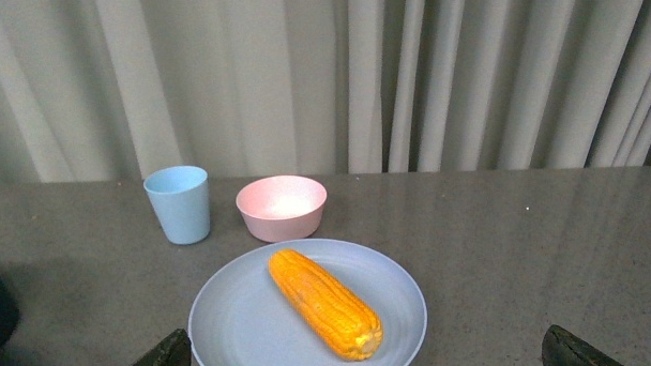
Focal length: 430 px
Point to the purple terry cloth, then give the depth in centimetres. Can't see any purple terry cloth.
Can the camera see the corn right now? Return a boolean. True
